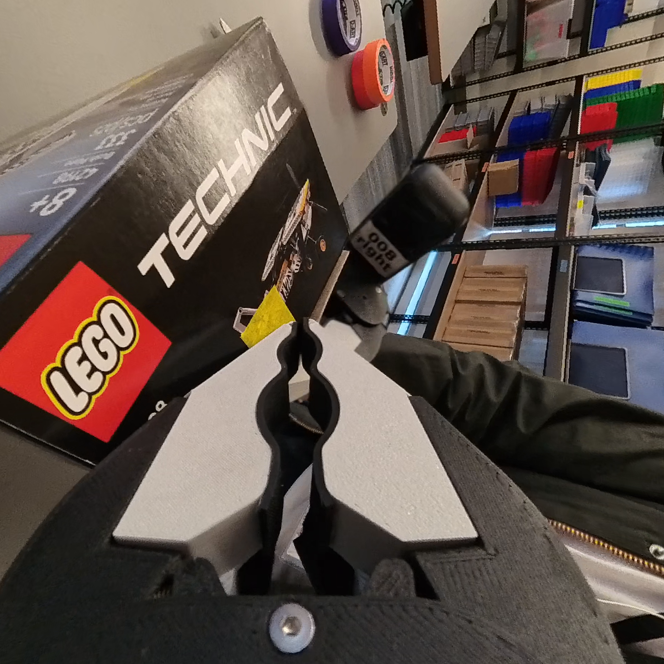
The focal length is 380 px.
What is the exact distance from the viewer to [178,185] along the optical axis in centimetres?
10.6

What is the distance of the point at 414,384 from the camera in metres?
0.416

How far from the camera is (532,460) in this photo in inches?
17.05

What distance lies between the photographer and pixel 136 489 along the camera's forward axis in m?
0.069

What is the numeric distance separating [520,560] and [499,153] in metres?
3.609

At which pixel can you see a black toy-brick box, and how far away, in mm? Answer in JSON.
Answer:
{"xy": [122, 219], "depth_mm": 91}

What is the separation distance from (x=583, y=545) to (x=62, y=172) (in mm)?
469

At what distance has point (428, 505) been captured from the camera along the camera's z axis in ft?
0.227

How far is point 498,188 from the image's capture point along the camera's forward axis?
299.8cm

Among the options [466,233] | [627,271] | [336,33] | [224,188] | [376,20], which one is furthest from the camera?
[466,233]

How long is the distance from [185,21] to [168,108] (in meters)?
0.417

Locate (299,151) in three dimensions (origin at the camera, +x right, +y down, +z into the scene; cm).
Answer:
(-1.4, -6.9, 15.5)

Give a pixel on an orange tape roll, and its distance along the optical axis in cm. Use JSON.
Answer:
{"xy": [373, 73], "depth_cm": 72.4}

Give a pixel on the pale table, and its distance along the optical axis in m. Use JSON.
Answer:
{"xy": [43, 1], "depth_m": 0.297}

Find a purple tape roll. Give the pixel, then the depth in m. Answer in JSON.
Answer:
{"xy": [341, 15], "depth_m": 0.696}

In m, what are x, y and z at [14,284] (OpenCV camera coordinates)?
(-0.063, -0.009, 0.073)

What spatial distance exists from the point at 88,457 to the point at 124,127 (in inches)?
3.72

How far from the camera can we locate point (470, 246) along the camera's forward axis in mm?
2356

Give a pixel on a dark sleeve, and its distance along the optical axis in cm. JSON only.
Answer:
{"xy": [539, 427], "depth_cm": 43.4}

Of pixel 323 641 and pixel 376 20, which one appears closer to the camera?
pixel 323 641

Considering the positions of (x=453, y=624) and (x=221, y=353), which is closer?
(x=453, y=624)

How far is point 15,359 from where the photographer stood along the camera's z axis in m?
0.073
